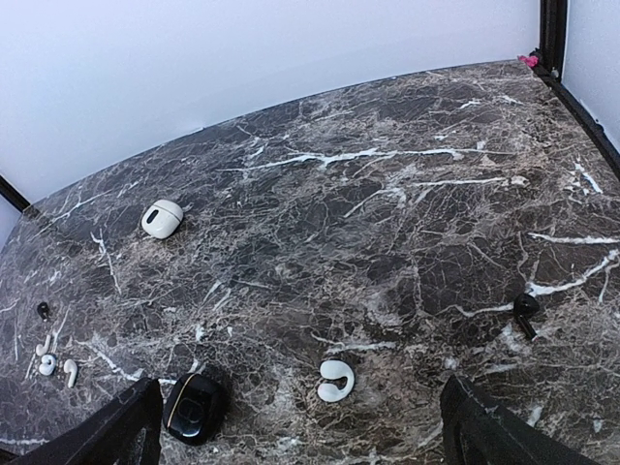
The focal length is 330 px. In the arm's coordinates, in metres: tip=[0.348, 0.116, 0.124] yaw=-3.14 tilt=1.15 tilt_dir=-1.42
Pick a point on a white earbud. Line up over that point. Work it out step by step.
White earbud: at (332, 368)
Where the gripper would land: (363, 428)
Error right in the image ≈ -0.017 m
Error up in the image ≈ 0.041 m
Image right, in the arm's axes = (cos(yaw), sin(yaw)) = (cos(-3.14), sin(-3.14)) = (-1.000, -0.002)
Image up, in the arm's axes = (-sin(yaw), cos(yaw)) = (0.002, -1.000)
Move = error right × image right + error up × image up = -0.017 × (-1.000, -0.002) + 0.041 × (0.002, -1.000) = (0.017, -0.041) m
New position = tip + move = (0.348, 0.116) + (0.017, -0.041) = (0.365, 0.075) m
Length of the move = √(0.017² + (-0.041)²) = 0.044 m
Already lined up (within 0.02 m)? 0.044 ≥ 0.02, so no
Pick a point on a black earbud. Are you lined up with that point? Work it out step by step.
Black earbud: at (526, 305)
Where the gripper would land: (363, 428)
Error right in the image ≈ 0.117 m
Error up in the image ≈ 0.057 m
Image right, in the arm's axes = (cos(yaw), sin(yaw)) = (cos(-3.14), sin(-3.14)) = (-1.000, -0.002)
Image up, in the arm's axes = (-sin(yaw), cos(yaw)) = (0.002, -1.000)
Move = error right × image right + error up × image up = 0.117 × (-1.000, -0.002) + 0.057 × (0.002, -1.000) = (-0.117, -0.057) m
New position = tip + move = (0.348, 0.116) + (-0.117, -0.057) = (0.231, 0.059) m
Length of the move = √((-0.117)² + (-0.057)²) = 0.130 m
Lined up (within 0.02 m)? 0.130 ≥ 0.02, so no
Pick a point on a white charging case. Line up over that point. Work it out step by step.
White charging case: at (162, 218)
Where the gripper would land: (363, 428)
Error right in the image ≈ -0.194 m
Error up in the image ≈ 0.209 m
Image right, in the arm's axes = (cos(yaw), sin(yaw)) = (cos(-3.14), sin(-3.14)) = (-1.000, -0.002)
Image up, in the arm's axes = (-sin(yaw), cos(yaw)) = (0.002, -1.000)
Move = error right × image right + error up × image up = -0.194 × (-1.000, -0.002) + 0.209 × (0.002, -1.000) = (0.194, -0.209) m
New position = tip + move = (0.348, 0.116) + (0.194, -0.209) = (0.542, -0.093) m
Length of the move = √(0.194² + (-0.209)²) = 0.285 m
Already lined up (within 0.02 m)? 0.285 ≥ 0.02, so no
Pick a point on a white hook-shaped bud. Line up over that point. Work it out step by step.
White hook-shaped bud: at (70, 365)
Where the gripper would land: (363, 428)
Error right in the image ≈ -0.302 m
Error up in the image ≈ 0.045 m
Image right, in the arm's axes = (cos(yaw), sin(yaw)) = (cos(-3.14), sin(-3.14)) = (-1.000, -0.002)
Image up, in the arm's axes = (-sin(yaw), cos(yaw)) = (0.002, -1.000)
Move = error right × image right + error up × image up = -0.302 × (-1.000, -0.002) + 0.045 × (0.002, -1.000) = (0.302, -0.044) m
New position = tip + move = (0.348, 0.116) + (0.302, -0.044) = (0.650, 0.072) m
Length of the move = √(0.302² + (-0.044)²) = 0.305 m
Already lined up (within 0.02 m)? 0.305 ≥ 0.02, so no
